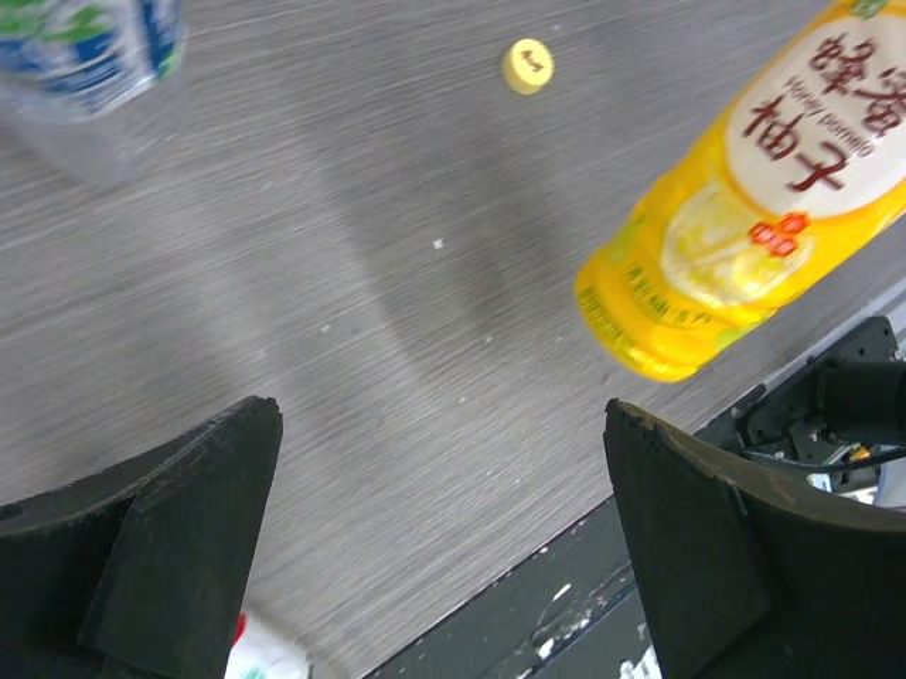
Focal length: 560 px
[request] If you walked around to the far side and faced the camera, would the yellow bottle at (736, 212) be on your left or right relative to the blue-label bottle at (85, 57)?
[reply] Left
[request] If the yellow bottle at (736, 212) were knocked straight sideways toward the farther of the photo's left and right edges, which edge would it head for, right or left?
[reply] Left
